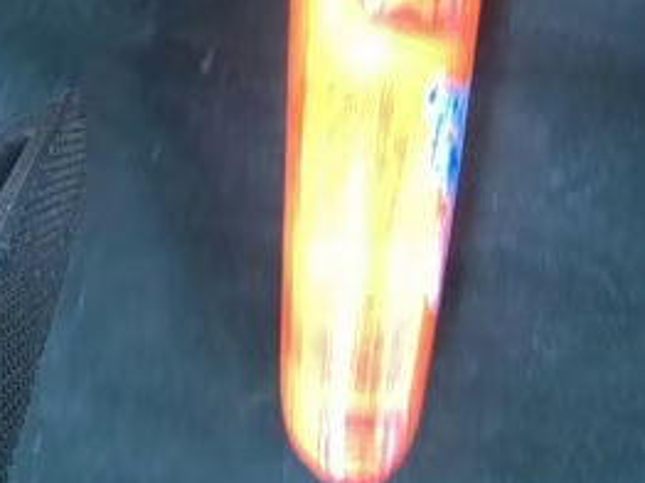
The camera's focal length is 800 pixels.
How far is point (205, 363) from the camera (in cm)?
16.7
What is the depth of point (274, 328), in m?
0.16
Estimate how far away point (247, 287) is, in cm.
15.8
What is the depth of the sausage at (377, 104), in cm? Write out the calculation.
Physical span ≈ 2.7 cm
Opposite edges: (288, 102), (465, 106)
Span in the image = √((465 − 288)² + (106 − 102)²) = 177 px
Depth = focal length × physical span ÷ span in the image = 800 × 2.7 ÷ 177 = 12.2 cm
